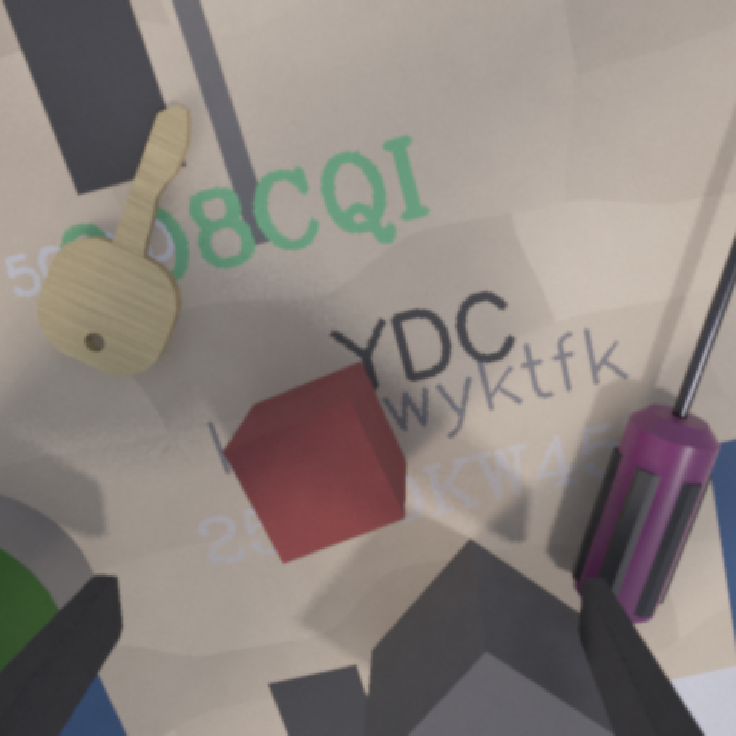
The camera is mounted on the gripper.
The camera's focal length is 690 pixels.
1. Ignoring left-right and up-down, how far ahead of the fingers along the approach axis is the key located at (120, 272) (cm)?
2 centimeters
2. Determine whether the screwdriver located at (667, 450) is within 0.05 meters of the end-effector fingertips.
no
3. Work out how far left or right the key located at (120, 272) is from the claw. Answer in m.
left by 0.04 meters
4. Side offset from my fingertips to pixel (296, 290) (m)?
left by 0.01 meters
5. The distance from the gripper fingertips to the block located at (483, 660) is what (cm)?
3 centimeters
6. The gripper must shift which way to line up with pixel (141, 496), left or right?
left
